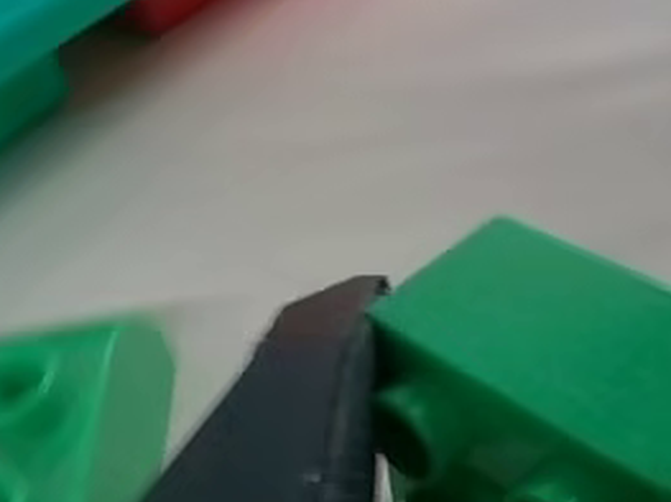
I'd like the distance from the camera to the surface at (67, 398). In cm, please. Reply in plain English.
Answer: Relative to the camera, the surface at (67, 398) sits at a depth of 11.4 centimetres.
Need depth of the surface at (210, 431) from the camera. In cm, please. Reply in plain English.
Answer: The surface at (210, 431) lies at roughly 8.4 centimetres from the camera.
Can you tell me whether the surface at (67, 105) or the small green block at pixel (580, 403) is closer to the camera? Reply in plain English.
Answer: In this photo, of the surface at (67, 105) and the small green block at pixel (580, 403), the one closer to the camera is the small green block at pixel (580, 403).
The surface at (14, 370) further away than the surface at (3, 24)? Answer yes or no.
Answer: No.
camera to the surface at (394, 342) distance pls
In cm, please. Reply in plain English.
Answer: The camera sees the surface at (394, 342) at a depth of 9.5 centimetres.
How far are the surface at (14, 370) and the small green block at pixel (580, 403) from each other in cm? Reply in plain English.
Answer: The estimated distance from the small green block at pixel (580, 403) to the surface at (14, 370) is 6.9 centimetres.
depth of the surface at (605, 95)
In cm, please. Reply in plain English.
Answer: Judging by eye, the surface at (605, 95) is 16.7 centimetres from the camera.
